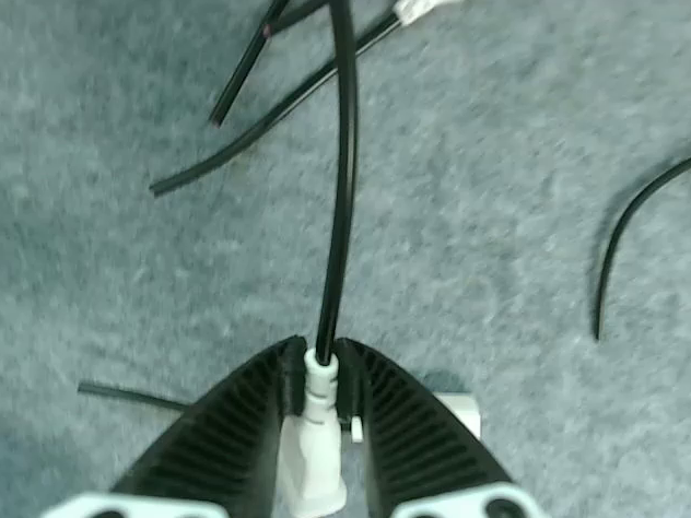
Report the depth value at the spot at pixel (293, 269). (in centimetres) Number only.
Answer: 22.3
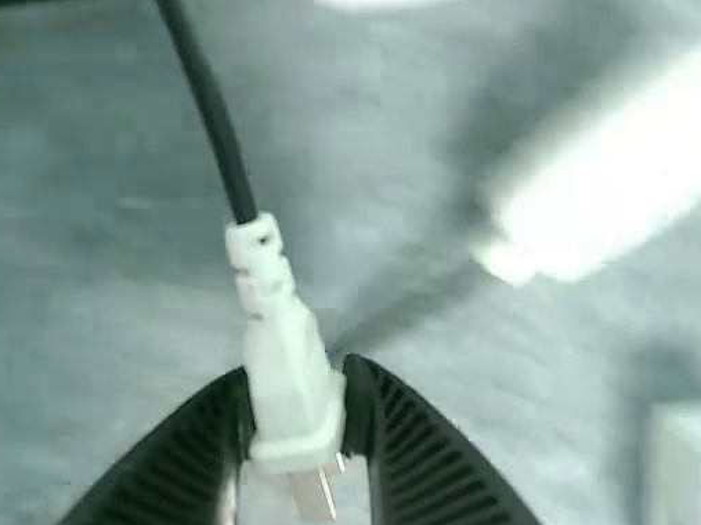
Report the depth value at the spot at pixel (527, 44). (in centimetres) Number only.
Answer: 13.6
